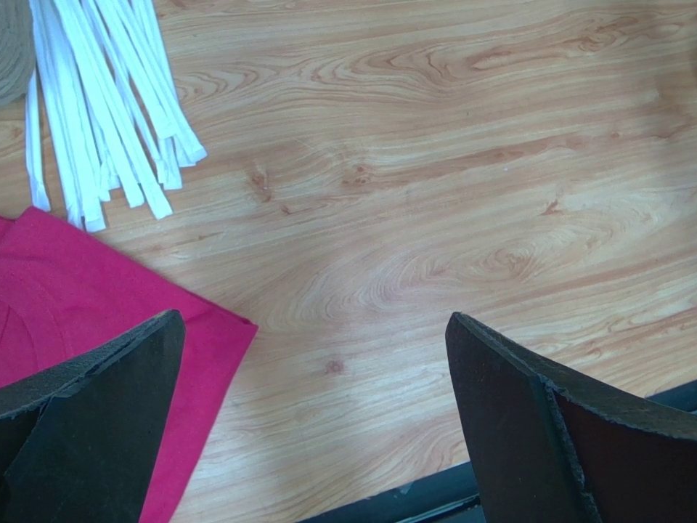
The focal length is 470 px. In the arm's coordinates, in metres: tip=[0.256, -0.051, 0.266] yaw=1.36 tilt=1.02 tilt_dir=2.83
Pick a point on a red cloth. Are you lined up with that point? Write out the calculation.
Red cloth: at (52, 294)
Spot straight below the gripper: (267, 327)
Gap right in the image ≈ -0.165 m
Gap up in the image ≈ 0.022 m
Image right, in the arm's axes = (cos(yaw), sin(yaw)) = (cos(1.36), sin(1.36)) = (0.209, 0.978)
Image up, in the arm's axes = (-sin(yaw), cos(yaw)) = (-0.978, 0.209)
Move = gap right * image right + gap up * image up = -0.165 * (0.209, 0.978) + 0.022 * (-0.978, 0.209) = (-0.056, -0.157) m
New position = tip + move = (0.256, -0.051) + (-0.056, -0.157) = (0.200, -0.208) m
Distance to move = sqrt((-0.056)^2 + (-0.157)^2) = 0.167 m
Lined up (within 0.02 m)? 0.167 >= 0.02, so no
